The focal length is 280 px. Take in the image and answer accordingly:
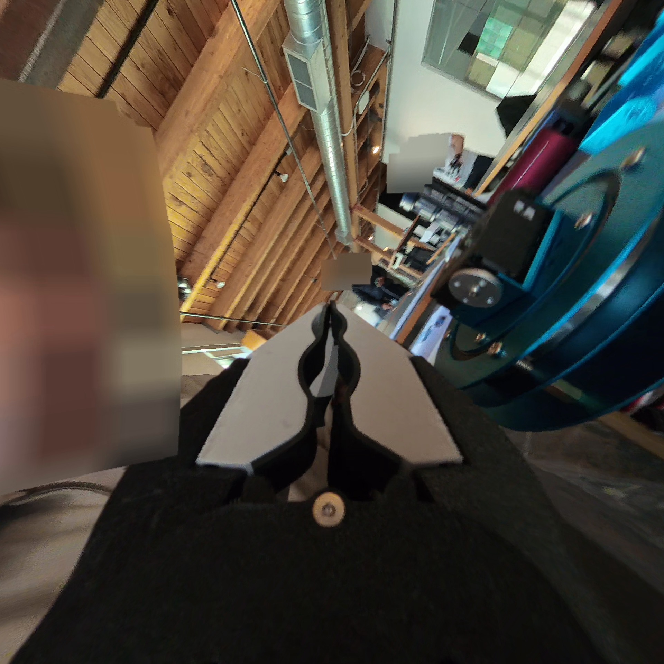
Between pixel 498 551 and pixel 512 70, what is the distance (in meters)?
5.813

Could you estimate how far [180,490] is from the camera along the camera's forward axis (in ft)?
0.191

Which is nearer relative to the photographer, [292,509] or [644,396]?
[292,509]

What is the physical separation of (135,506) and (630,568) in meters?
0.151

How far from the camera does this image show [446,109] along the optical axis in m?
4.887

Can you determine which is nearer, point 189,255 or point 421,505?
point 421,505

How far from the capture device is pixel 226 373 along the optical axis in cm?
8.8

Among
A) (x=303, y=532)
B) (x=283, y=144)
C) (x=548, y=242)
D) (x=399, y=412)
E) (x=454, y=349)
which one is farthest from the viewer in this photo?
(x=283, y=144)

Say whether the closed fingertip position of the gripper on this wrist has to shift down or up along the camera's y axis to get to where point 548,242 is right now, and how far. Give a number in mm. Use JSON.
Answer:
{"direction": "up", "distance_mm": 19}

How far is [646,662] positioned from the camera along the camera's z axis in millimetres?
79

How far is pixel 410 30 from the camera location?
13.265 feet

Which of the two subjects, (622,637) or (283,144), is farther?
(283,144)

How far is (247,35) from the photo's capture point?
2.140m

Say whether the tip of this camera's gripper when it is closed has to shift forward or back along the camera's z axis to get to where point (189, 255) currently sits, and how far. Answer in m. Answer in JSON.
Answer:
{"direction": "forward", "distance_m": 3.640}

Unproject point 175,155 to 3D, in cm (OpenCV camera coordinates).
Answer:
(-140.9, -159.0, 250.8)

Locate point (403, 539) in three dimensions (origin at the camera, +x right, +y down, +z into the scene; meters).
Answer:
(0.012, 0.035, 0.048)

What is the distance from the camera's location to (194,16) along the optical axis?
2313mm

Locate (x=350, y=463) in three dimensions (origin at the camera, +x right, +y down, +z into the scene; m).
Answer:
(0.005, 0.036, 0.077)

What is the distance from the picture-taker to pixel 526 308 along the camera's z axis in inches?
3.80

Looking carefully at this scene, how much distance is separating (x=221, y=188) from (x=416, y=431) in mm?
4286

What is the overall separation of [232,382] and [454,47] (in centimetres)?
591.7

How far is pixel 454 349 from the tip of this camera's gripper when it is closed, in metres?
0.069

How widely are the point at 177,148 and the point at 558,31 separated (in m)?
4.488

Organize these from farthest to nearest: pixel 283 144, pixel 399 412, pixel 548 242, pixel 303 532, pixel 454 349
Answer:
pixel 283 144
pixel 454 349
pixel 548 242
pixel 399 412
pixel 303 532

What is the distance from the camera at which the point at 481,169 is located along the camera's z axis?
2.666m

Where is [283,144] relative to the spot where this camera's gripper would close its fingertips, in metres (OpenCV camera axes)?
(-0.645, -2.482, 3.549)

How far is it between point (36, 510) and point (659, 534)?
398 millimetres
